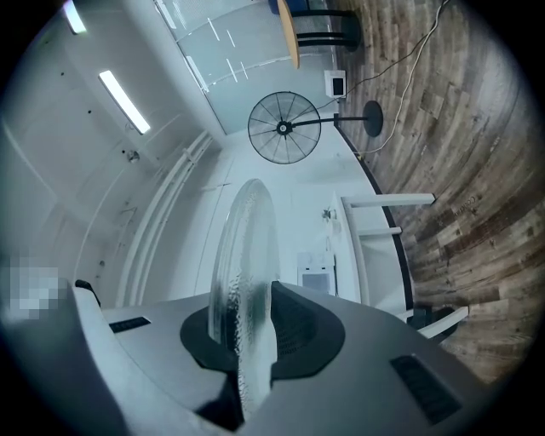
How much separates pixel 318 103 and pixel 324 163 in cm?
128.2

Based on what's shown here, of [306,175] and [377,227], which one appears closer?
[377,227]

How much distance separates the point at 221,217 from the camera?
1.552m

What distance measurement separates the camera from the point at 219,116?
6.210 ft

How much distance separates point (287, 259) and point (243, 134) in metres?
2.367

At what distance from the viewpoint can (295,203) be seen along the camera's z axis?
1.359 m

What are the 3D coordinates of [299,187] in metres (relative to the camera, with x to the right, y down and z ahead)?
(0.314, -0.337, 1.444)

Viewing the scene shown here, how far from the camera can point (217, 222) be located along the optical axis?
5.026 ft

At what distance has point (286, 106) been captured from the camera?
1014 millimetres

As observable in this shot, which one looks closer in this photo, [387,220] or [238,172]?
[387,220]

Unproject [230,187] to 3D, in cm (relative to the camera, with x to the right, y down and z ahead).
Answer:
(-60.1, -41.9, 177.4)

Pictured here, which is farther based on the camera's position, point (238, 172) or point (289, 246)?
point (238, 172)

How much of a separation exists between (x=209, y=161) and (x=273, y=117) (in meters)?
1.860

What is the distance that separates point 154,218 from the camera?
1.272 metres

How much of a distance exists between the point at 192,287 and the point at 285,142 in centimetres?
189.6

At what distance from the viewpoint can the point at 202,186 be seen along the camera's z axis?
200.4cm

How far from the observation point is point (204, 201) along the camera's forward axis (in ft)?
5.931
